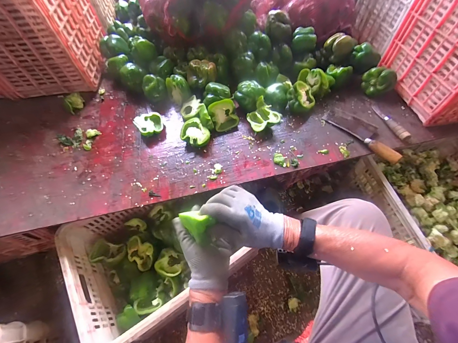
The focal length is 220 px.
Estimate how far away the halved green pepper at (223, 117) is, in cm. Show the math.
Edge pixels: (217, 101), (229, 130)
Real size ≈ 9.9 cm
Apparent size = √((229 − 217)² + (130 − 101)²) = 31 px
Distance = focal length × real size ÷ apparent size = 220 × 9.9 ÷ 31 = 70.3 cm
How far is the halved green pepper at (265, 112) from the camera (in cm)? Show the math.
Edge pixels: (257, 99), (279, 122)
Real size ≈ 10.1 cm
Apparent size = √((279 − 257)² + (122 − 99)²) = 32 px
Distance = focal length × real size ÷ apparent size = 220 × 10.1 ÷ 32 = 69.4 cm
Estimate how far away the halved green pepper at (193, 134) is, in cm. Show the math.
Edge pixels: (180, 134), (210, 134)
Real size ≈ 9.1 cm
Apparent size = 210 − 180 = 30 px
Distance = focal length × real size ÷ apparent size = 220 × 9.1 ÷ 30 = 66.7 cm
